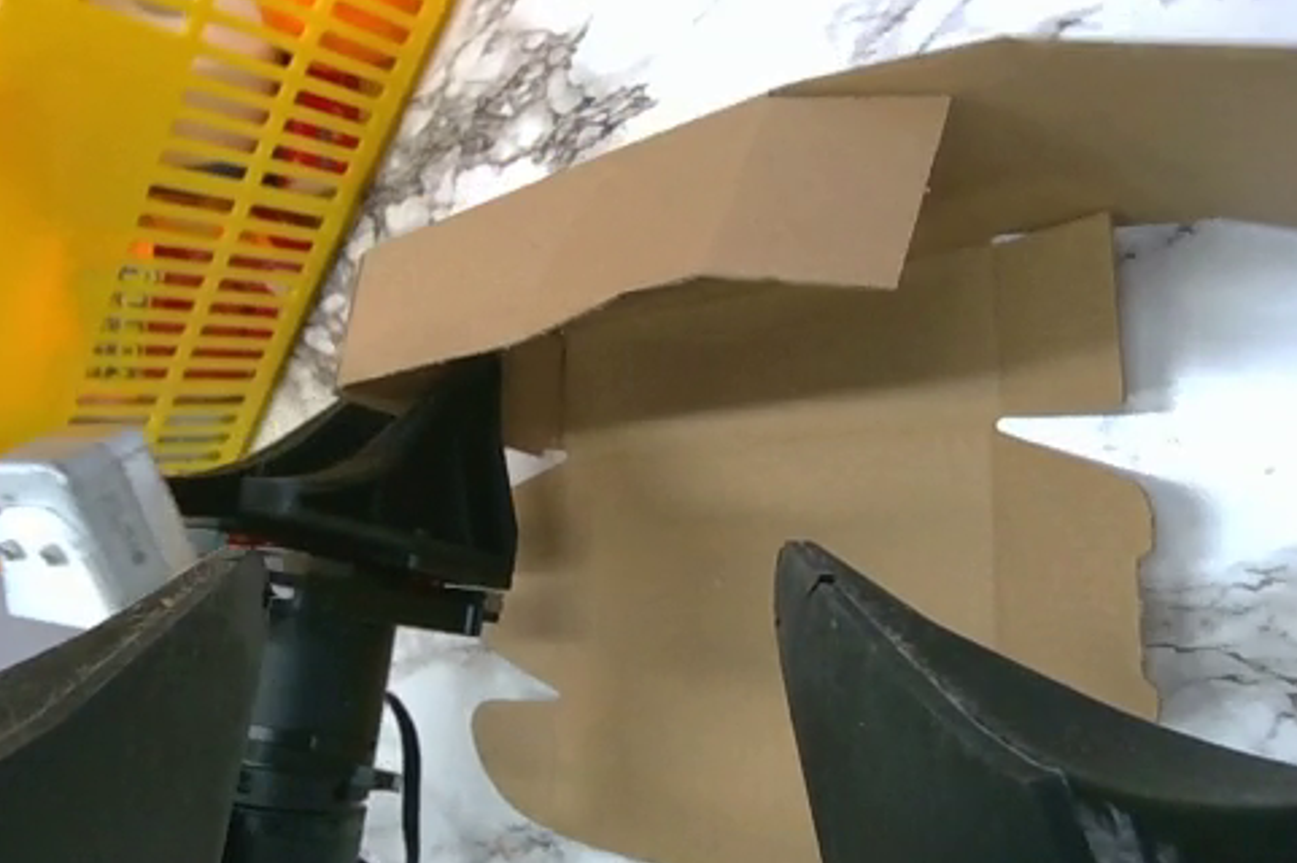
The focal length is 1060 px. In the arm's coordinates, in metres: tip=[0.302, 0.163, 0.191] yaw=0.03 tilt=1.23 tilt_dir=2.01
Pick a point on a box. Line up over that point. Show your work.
Box: pixel (772, 319)
Where the gripper would land: (1063, 578)
Gap right in the picture ≈ -0.084 m
Gap up in the picture ≈ 0.084 m
Picture right, in the arm's axes = (cos(yaw), sin(yaw)) = (cos(0.03), sin(0.03)) = (1.000, 0.030)
Picture up, in the arm's axes = (-sin(yaw), cos(yaw)) = (-0.030, 1.000)
Move = gap right * picture right + gap up * picture up = -0.084 * (1.000, 0.030) + 0.084 * (-0.030, 1.000) = (-0.087, 0.081) m
New position = tip + move = (0.302, 0.163) + (-0.087, 0.081) = (0.215, 0.244) m
Length of the move = sqrt((-0.087)^2 + 0.081^2) = 0.119 m
Lined up before the move (within 0.02 m)? 0.119 >= 0.02, so no
